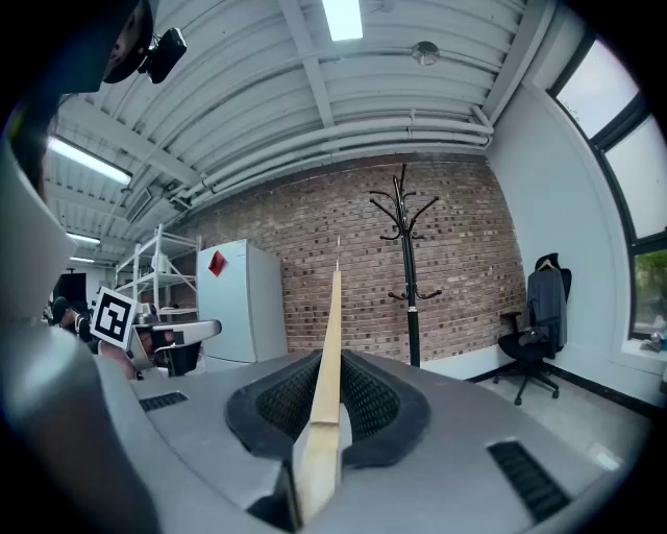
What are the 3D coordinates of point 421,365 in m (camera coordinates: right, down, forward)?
(0.799, 0.898, 1.220)

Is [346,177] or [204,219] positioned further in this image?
[204,219]

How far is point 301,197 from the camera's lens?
1.597 meters

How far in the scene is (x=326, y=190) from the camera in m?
1.563

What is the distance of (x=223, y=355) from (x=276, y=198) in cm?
160.8

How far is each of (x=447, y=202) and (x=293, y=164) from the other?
1686 mm

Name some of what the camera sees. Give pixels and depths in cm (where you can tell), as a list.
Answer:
- hanger [328, 367]
- coat rack [408, 272]: 73.5 cm

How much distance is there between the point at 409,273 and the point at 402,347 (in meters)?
0.937

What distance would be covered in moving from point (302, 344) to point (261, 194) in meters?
1.756

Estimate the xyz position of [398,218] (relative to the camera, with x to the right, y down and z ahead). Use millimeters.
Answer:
(341, -272, 795)

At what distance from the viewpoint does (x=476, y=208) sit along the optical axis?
1.312 meters

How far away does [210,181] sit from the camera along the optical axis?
139.7 centimetres

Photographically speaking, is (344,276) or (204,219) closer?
(344,276)

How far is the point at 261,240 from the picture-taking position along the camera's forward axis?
1.618 m

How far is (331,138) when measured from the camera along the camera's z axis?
4.322ft

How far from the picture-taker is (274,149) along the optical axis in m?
1.255

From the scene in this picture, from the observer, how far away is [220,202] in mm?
1801
